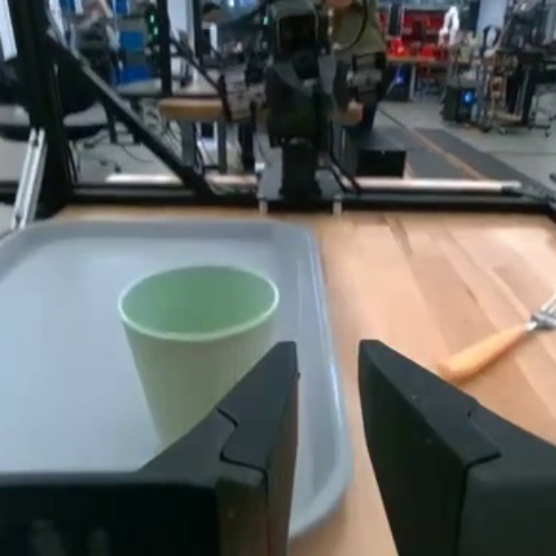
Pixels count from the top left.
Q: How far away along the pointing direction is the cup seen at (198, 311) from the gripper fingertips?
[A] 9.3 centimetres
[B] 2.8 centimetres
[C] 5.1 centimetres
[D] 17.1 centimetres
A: D
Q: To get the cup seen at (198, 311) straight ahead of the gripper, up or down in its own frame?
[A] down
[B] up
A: A
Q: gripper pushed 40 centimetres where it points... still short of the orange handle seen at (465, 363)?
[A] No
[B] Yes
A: A
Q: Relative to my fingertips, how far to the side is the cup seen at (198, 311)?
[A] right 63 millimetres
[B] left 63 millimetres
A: B
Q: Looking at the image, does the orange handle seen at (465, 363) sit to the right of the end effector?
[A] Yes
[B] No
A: A
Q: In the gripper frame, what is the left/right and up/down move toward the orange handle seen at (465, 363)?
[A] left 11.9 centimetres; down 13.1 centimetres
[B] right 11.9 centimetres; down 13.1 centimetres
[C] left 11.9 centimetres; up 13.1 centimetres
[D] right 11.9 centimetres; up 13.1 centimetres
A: B
